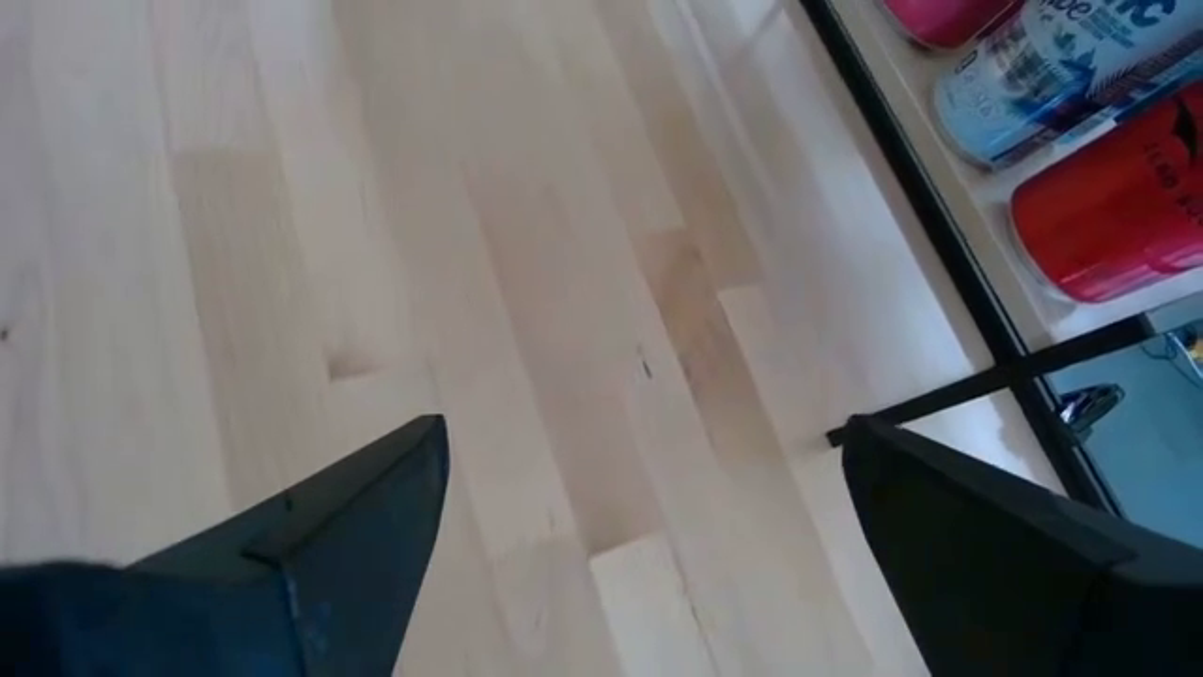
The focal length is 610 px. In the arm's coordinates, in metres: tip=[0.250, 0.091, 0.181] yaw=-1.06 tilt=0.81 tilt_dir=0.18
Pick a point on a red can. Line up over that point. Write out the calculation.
Red can: at (1104, 213)
Going straight down, the gripper lands at: (485, 535)
Offset right in the image ≈ 0.215 m
Offset up in the image ≈ 0.117 m
Image right, in the arm's axes = (cos(yaw), sin(yaw)) = (cos(-1.06), sin(-1.06)) = (0.489, -0.872)
Image up, in the arm's axes = (-sin(yaw), cos(yaw)) = (0.872, 0.489)
Move = offset right × image right + offset up × image up = 0.215 × (0.489, -0.872) + 0.117 × (0.872, 0.489) = (0.207, -0.130) m
Target = tip + move = (0.250, 0.091) + (0.207, -0.130) = (0.457, -0.039) m
Distance to move = √(0.207² + (-0.130)²) = 0.244 m
Already lined up (within 0.02 m)? 0.244 ≥ 0.02, so no
